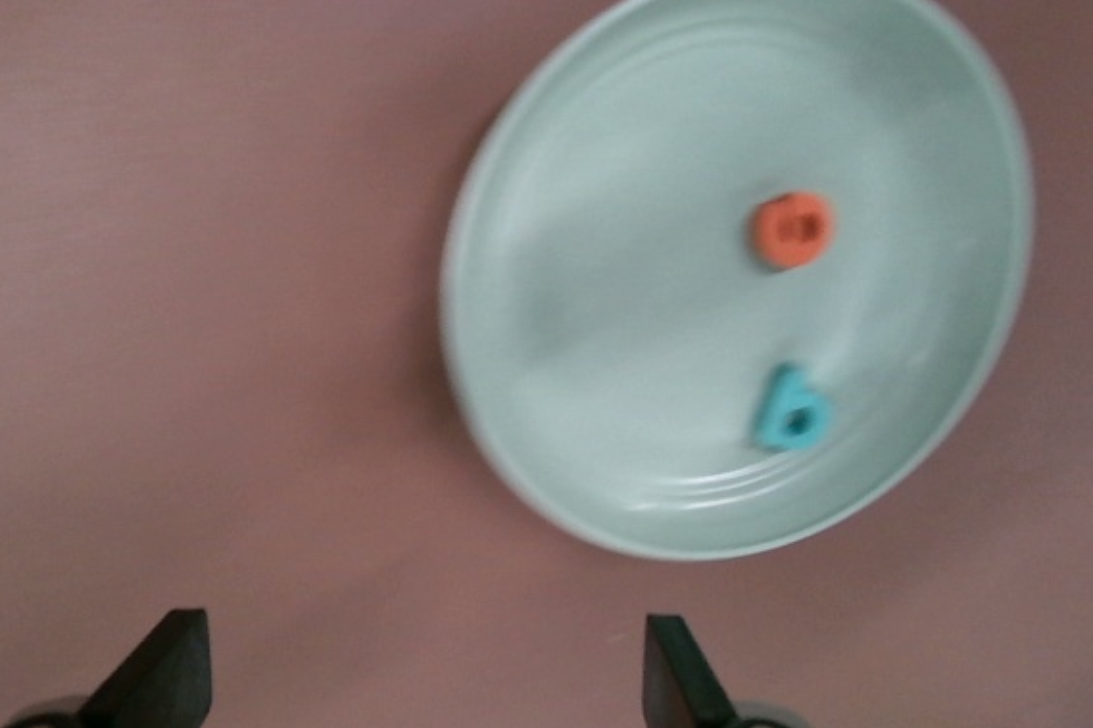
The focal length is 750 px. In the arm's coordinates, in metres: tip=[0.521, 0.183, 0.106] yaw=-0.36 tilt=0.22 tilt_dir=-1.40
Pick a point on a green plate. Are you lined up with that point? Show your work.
Green plate: at (517, 339)
Going straight down, the gripper lands at: (414, 432)
Offset right in the picture ≈ 0.036 m
Offset up in the picture ≈ 0.037 m
Picture right, in the arm's axes = (cos(yaw), sin(yaw)) = (cos(-0.36), sin(-0.36)) = (0.936, -0.352)
Picture up, in the arm's axes = (-sin(yaw), cos(yaw)) = (0.352, 0.936)
Move = offset right * picture right + offset up * picture up = 0.036 * (0.936, -0.352) + 0.037 * (0.352, 0.936) = (0.047, 0.022) m
Target = tip + move = (0.521, 0.183) + (0.047, 0.022) = (0.568, 0.205) m
Length of the move = sqrt(0.047^2 + 0.022^2) = 0.052 m
Lined up (within 0.02 m)? 0.052 >= 0.02, so no
